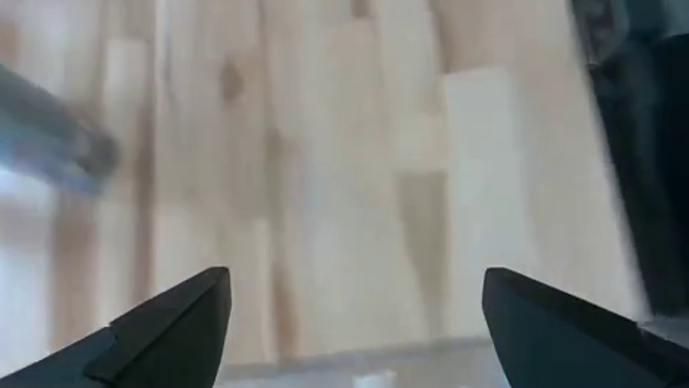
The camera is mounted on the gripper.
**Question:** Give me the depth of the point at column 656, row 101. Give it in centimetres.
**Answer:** 30.5 cm

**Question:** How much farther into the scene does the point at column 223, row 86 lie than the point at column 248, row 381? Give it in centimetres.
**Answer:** 5.9 cm

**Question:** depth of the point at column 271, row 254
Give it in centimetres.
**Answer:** 32.6 cm

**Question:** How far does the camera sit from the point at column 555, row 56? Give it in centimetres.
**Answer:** 33.4 cm

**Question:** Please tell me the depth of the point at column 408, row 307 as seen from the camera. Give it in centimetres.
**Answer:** 30.5 cm

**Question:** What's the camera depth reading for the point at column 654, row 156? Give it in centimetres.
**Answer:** 30.4 cm

